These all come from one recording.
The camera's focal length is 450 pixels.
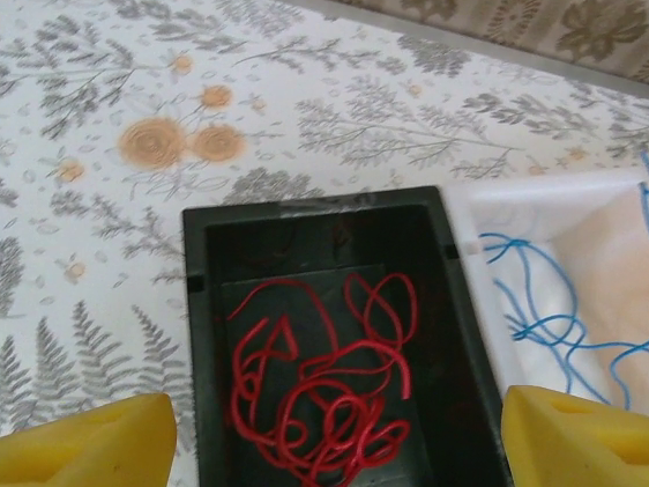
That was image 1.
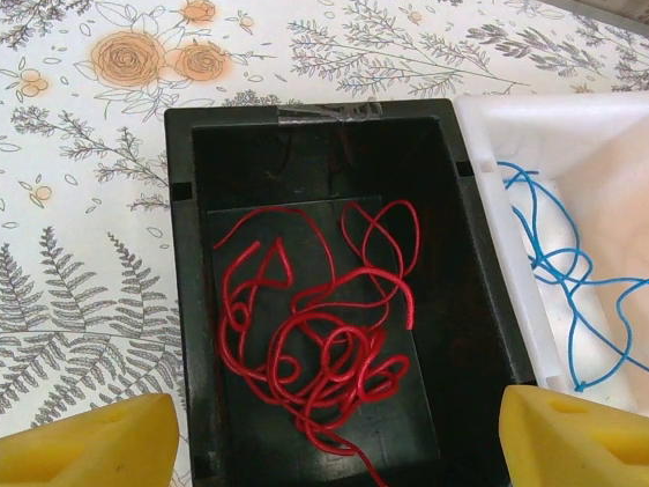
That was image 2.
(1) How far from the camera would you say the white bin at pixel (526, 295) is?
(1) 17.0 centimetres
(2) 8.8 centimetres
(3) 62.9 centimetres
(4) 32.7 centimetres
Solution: (1)
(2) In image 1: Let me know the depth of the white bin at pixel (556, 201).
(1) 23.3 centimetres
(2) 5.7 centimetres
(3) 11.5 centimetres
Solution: (1)
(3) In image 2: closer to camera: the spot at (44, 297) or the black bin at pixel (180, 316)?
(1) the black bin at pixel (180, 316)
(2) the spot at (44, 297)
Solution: (1)
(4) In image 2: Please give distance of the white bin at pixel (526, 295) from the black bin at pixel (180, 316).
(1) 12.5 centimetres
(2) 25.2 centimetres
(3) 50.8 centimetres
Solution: (1)
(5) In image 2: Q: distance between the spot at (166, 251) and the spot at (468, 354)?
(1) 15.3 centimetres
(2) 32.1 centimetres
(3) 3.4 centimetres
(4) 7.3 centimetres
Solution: (1)
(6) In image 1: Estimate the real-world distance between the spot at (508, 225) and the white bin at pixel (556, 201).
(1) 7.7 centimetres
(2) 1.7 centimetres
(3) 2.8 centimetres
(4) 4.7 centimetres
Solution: (3)
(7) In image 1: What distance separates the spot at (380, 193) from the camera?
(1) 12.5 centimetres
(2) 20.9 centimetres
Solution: (2)
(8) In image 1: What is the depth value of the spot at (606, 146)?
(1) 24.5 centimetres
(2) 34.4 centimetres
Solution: (2)
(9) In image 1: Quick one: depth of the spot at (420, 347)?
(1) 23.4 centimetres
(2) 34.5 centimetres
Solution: (1)
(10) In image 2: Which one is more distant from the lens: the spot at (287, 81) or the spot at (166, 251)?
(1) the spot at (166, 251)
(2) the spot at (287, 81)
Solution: (2)
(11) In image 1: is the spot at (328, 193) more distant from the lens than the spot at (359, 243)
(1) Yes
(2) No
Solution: (1)
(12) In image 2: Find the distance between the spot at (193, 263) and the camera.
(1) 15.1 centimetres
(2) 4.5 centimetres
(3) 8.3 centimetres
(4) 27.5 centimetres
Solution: (1)
